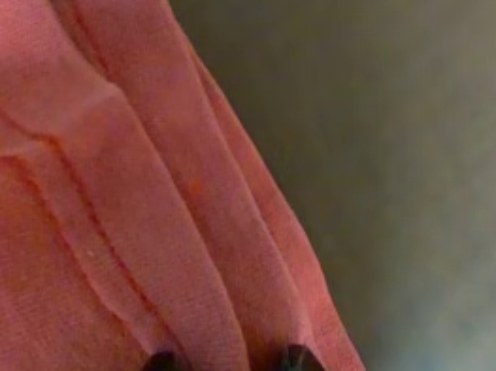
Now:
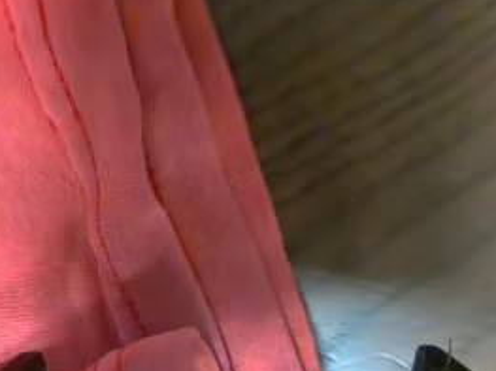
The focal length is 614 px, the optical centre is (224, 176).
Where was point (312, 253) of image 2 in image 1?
out of view
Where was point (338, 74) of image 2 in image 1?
[386, 173]
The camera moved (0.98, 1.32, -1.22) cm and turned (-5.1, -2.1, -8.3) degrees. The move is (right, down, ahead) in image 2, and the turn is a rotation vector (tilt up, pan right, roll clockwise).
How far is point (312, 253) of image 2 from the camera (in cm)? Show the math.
Same point in image 1: out of view, so can't triangulate
Depth by eye ≈ 11.5 cm
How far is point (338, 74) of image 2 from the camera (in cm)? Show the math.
Same point in image 1: (386, 173)
Lens distortion: small
With the camera's turn undone = (386, 173) rotated by (5.1, 2.1, 8.3) degrees = (413, 143)
Parallax in x = 413 - 338 = 75 px
Pixels from centre = 413 - 224 = 189 px
Depth = (focal length * move right - pixels from centre * move ahead) / parallax = (614 * 0.98 - 189 * (-1.22)) / 75 = (601.72 - (-230.58)) / 75 = 832.3 / 75 = 11.1 cm
